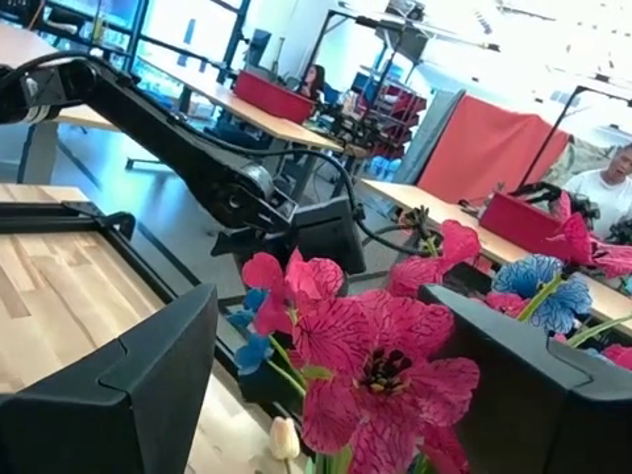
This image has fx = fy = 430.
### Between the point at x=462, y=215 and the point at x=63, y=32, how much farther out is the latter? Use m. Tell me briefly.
0.90 m more distance.

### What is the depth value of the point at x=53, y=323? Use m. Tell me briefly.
The point at x=53, y=323 sits about 0.52 m away.

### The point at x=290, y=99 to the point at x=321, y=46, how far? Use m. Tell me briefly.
Close to 1.49 m.

